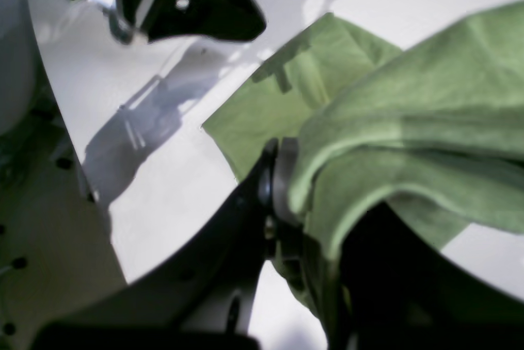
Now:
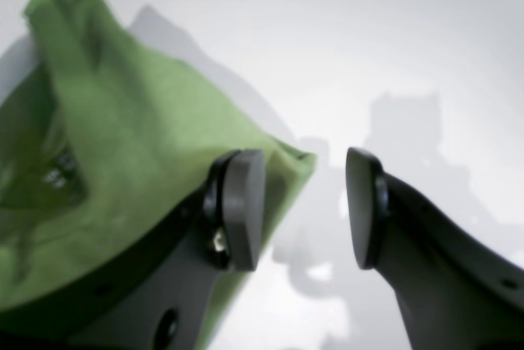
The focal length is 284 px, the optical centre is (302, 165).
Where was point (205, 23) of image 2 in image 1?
[400, 21]
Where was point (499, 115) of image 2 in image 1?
out of view
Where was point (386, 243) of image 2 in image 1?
on the gripper
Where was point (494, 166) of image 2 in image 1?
out of view
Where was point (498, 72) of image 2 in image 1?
out of view
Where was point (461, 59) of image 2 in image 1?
out of view
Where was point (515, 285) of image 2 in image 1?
on the gripper
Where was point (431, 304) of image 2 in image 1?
on the gripper
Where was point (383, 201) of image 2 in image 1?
on the gripper
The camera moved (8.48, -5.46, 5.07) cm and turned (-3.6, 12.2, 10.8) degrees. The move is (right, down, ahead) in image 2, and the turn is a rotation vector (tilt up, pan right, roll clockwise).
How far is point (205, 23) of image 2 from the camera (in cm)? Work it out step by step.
Match in image 1: (400, 21)
Lens distortion: small
Without the rotation = (400, 21) rotated by (3.6, -12.2, -10.8) degrees = (309, -6)
Disparity in x = 309 - 205 = 104 px
Pixels from centre = 309 - 302 = 7 px
Depth = (focal length · move right - pixels from centre · move ahead) / disparity = (284 · 8.48 - 7 · 5.07) / 104 = (2408.32 - 35.49) / 104 = 2372.83 / 104 = 22.8 cm
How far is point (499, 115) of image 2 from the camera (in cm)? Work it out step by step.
Match in image 1: out of view, so can't triangulate
Estimated depth ≈ 16.6 cm
